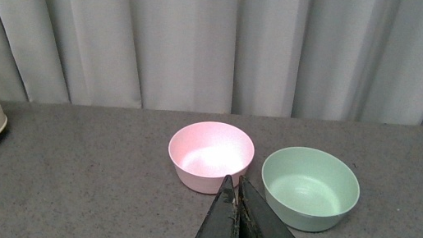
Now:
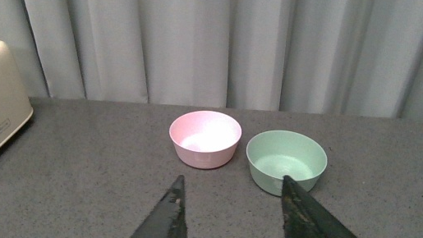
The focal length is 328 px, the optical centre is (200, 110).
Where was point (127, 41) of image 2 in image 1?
[117, 38]
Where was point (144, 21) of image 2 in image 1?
[137, 15]
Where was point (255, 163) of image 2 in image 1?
[271, 187]
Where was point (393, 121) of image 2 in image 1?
[422, 130]
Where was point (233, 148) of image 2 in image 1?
[245, 169]
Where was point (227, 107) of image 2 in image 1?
[233, 112]
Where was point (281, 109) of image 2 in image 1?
[293, 115]
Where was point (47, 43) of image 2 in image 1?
[22, 41]
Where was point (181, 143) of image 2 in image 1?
[182, 164]
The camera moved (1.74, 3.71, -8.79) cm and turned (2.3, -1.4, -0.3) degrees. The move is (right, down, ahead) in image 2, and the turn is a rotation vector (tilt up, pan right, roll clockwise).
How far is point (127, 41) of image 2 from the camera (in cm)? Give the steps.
In image 1: (117, 38)
Lens distortion: small
Corrected for the turn = (117, 38) rotated by (-2.3, 1.4, 0.3) degrees = (126, 52)
Parallax in y = 52 - 41 = 11 px
Pixels from centre = 52 - 110 = -58 px
Depth = (focal length * move down - pixels from centre * move ahead) / parallax = (328 * 3.71 - (-58) * (-8.79)) / 11 = (1216.88 - 509.82) / 11 = 707.06 / 11 = 64.3 cm
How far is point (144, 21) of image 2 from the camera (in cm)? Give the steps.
In image 1: (137, 15)
Lens distortion: small
Corrected for the turn = (137, 15) rotated by (-2.3, 1.4, 0.3) degrees = (146, 29)
Parallax in y = 29 - 21 = 8 px, too small to triangulate
Depth ~ 64.0 cm
